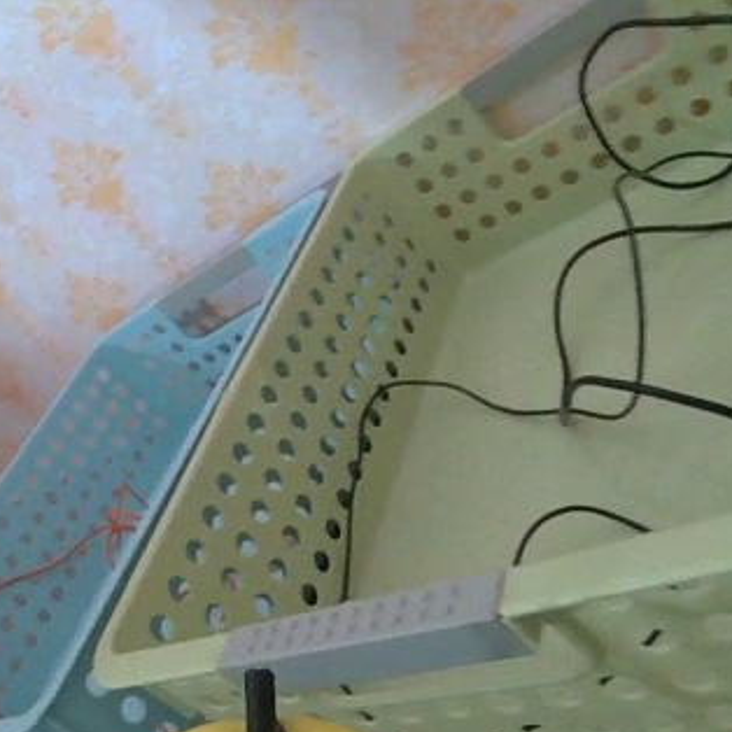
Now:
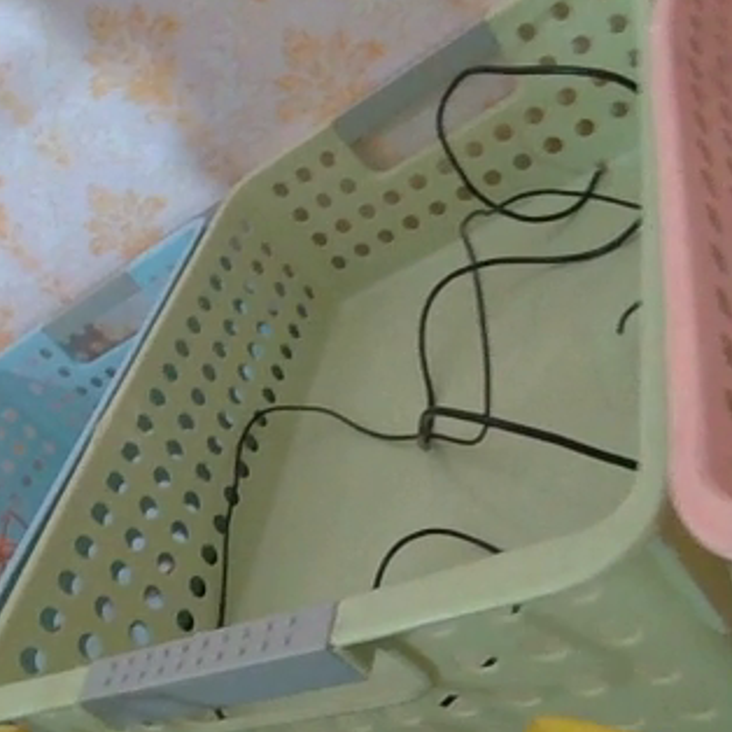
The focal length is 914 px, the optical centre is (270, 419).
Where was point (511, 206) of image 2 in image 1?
[656, 171]
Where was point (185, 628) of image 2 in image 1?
[309, 602]
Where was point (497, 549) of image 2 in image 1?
[646, 527]
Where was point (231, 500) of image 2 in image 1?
[355, 474]
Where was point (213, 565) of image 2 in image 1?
[336, 540]
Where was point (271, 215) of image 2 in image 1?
[394, 186]
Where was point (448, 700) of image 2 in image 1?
[605, 681]
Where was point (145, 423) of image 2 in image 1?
[269, 394]
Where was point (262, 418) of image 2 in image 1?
[384, 393]
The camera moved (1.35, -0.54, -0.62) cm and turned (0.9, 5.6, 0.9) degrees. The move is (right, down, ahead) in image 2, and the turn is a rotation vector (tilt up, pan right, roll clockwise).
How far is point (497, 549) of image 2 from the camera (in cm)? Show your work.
Same point in image 1: (646, 527)
Lens distortion: small
With the camera's turn undone = (646, 527) rotated by (-0.9, -5.6, -0.9) degrees = (548, 533)
Parallax in x = 548 - 497 = 51 px
Pixels from centre = 548 - 270 = 278 px
Depth = (focal length * move right - pixels from centre * move ahead) / parallax = (914 * 1.35 - 278 * (-0.62)) / 51 = (1233.9 - (-172.36)) / 51 = 1406.26 / 51 = 27.6 cm
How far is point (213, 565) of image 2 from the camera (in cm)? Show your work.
Same point in image 1: (336, 540)
Lens distortion: small
With the camera's turn undone = (336, 540) rotated by (-0.9, -5.6, -0.9) degrees = (249, 554)
Parallax in x = 249 - 213 = 36 px
Pixels from centre = 249 - 270 = -21 px
Depth = (focal length * move right - pixels from centre * move ahead) / parallax = (914 * 1.35 - (-21) * (-0.62)) / 36 = (1233.9 - 13.02) / 36 = 1220.88 / 36 = 33.9 cm
